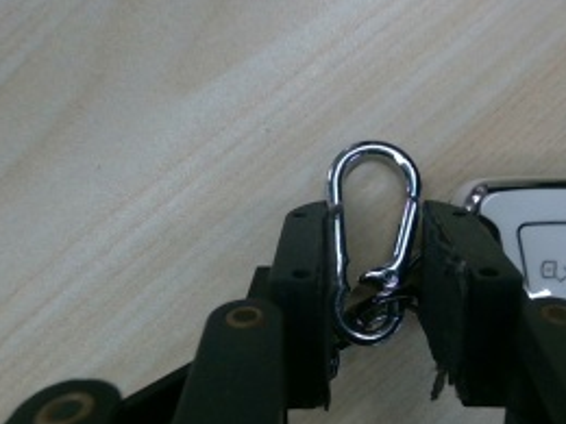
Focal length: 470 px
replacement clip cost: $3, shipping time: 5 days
Query: How far back from the lens is the surface at column 120, row 227? A rough figure will do.
Result: 118 millimeters.
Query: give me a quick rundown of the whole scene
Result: A black two-jaw gripper is positioned around a shiny metal carabiner clip over a light wood-grain surface. Part of a white key fob with a silver rim shows at the right edge, and the rest of the surface is clear.
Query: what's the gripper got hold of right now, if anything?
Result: It has a shiny silver carabiner-style clip between its two black jaws.
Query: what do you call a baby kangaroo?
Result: A joey
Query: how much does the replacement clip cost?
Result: The replacement clip costs $3.
Query: The chrome clip at column 373, row 233: more than 200 millimeters from the lens or not? Yes or no?
Result: No.
Query: Give me the direct distance from the surface at column 114, row 231 to the chrome clip at column 373, row 233. A rough figure will do.
Result: 62 millimeters.
Query: Does the camera see the surface at column 271, row 109 from a shorter distance than the surface at column 495, row 275? Yes or no?
Result: No.
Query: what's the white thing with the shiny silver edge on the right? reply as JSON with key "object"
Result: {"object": "key fob"}
